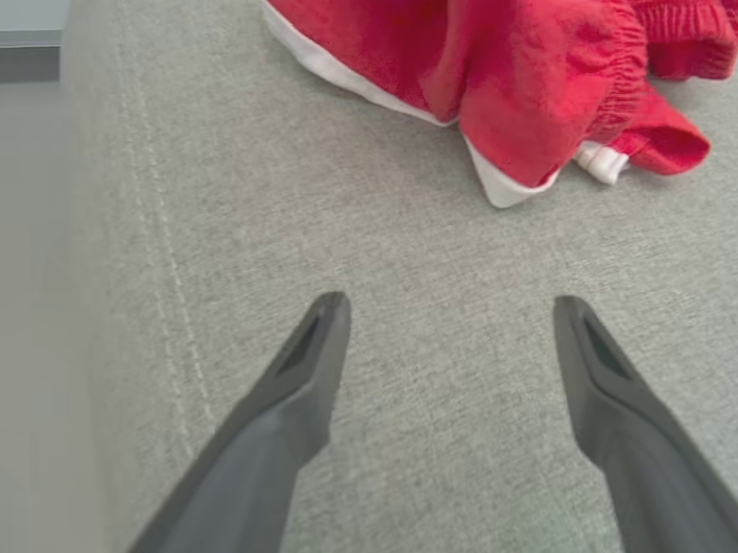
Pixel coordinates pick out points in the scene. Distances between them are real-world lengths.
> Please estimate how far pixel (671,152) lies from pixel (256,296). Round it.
Looks like 0.16 m.
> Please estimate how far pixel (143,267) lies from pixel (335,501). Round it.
Looks like 0.10 m.
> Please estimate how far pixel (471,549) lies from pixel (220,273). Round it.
Looks like 0.11 m.
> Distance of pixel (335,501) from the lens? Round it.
0.13 m from the camera.
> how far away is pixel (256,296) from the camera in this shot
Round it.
0.16 m, roughly.
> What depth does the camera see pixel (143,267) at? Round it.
It's about 0.18 m away.
